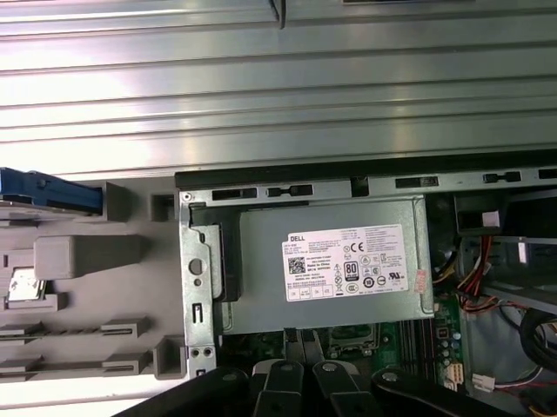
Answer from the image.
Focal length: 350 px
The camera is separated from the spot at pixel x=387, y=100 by 386 mm.
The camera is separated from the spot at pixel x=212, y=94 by 381 mm.
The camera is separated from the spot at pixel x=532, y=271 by 364 mm.
